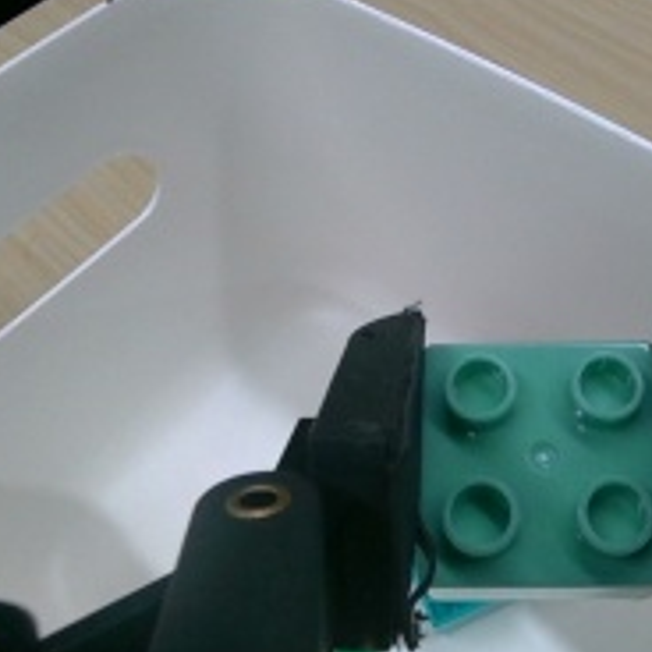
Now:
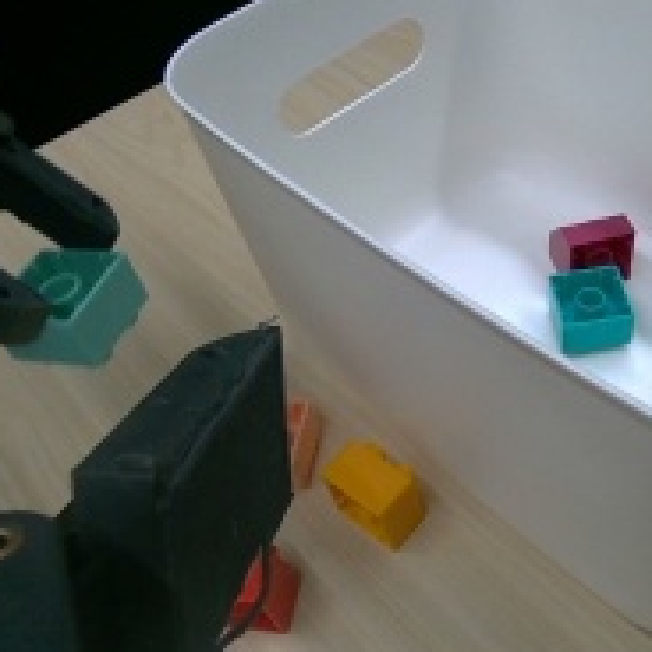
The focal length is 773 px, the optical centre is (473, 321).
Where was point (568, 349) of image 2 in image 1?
hidden
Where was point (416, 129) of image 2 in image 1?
[171, 286]
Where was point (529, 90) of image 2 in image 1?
[339, 219]
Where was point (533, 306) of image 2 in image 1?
hidden
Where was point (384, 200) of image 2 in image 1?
[138, 382]
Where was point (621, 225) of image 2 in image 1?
hidden
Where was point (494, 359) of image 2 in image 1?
out of view
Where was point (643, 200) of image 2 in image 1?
hidden
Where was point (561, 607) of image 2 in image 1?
out of view
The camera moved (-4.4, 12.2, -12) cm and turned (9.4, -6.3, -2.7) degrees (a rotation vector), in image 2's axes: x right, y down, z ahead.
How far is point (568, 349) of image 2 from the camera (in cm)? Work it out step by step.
Match in image 1: hidden, so can't triangulate
Depth by eye ≈ 34.3 cm
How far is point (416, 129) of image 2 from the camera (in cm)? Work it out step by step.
Match in image 1: (171, 286)
Lens distortion: small
Without the rotation = (171, 286) rotated by (-9.4, 6.3, 2.7) degrees = (263, 400)
Parallax in y = 400 − 129 = 271 px
Pixels from centre = 400 − 321 = 79 px
Depth = (focal length × move down − pixels from centre × move ahead) ÷ parallax = (773 × 12.2 − 79 × (-12)) ÷ 271 = (9430.6 − (-948)) ÷ 271 = 10378.6 ÷ 271 = 38.3 cm
